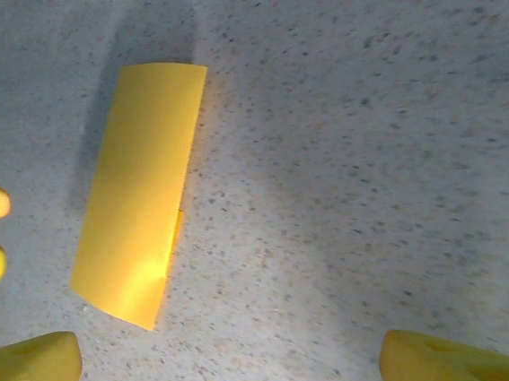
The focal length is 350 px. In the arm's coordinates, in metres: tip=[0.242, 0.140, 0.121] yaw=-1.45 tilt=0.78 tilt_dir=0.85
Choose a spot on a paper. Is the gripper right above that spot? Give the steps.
Paper: pixel (129, 226)
Spot straight below the gripper: (346, 299)
Gap right in the image ≈ -0.151 m
Gap up in the image ≈ 0.044 m
Image right, in the arm's axes = (cos(yaw), sin(yaw)) = (cos(-1.45), sin(-1.45)) = (0.121, -0.993)
Image up, in the arm's axes = (-sin(yaw), cos(yaw)) = (0.993, 0.121)
Move = gap right · image right + gap up · image up = -0.151 · (0.121, -0.993) + 0.044 · (0.993, 0.121) = (0.025, 0.155) m
Target = tip + move = (0.242, 0.140) + (0.025, 0.155) = (0.267, 0.295) m
Distance to move = √(0.025² + 0.155²) = 0.157 m
Lined up (within 0.02 m)? 0.157 ≥ 0.02, so no
